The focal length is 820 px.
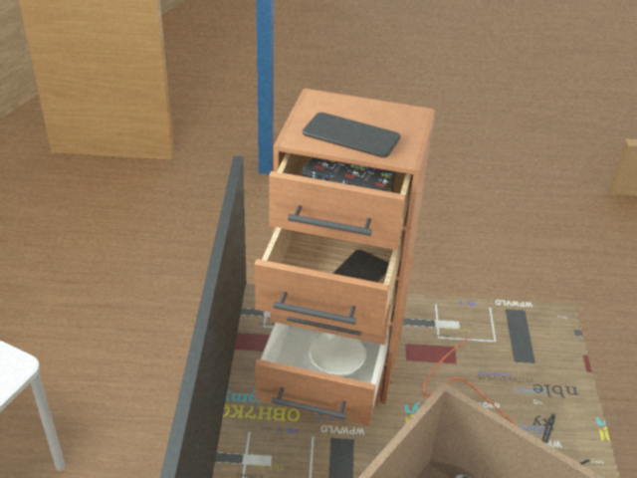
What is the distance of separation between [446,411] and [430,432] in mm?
51

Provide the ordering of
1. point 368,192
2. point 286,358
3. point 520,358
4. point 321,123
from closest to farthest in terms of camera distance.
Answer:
1. point 368,192
2. point 321,123
3. point 286,358
4. point 520,358

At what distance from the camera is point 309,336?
5.313 feet

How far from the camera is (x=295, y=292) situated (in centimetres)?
130.4

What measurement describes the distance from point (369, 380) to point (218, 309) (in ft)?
1.056

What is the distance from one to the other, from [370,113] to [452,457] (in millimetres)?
641

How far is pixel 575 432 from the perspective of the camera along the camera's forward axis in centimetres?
162.0

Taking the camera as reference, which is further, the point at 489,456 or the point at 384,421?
the point at 384,421

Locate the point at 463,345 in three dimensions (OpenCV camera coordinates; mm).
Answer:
(317, 232, 1786)

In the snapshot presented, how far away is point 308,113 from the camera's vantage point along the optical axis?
4.575 feet

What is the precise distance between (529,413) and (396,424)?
0.896 ft

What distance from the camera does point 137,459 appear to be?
247.9cm

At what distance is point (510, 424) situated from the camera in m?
1.358

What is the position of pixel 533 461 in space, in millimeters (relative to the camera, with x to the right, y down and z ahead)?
(357, 369, 1353)

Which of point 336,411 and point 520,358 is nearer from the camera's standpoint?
point 336,411

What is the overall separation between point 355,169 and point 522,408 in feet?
2.177

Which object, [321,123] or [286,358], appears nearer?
[321,123]

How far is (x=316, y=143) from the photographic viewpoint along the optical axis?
132.4 centimetres

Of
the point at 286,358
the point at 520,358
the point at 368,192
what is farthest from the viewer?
the point at 520,358

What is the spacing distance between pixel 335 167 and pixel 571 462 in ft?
1.989

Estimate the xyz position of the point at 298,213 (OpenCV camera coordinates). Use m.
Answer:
(-0.032, -0.040, 1.279)

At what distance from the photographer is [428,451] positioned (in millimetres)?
1502

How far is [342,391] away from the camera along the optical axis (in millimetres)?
1419
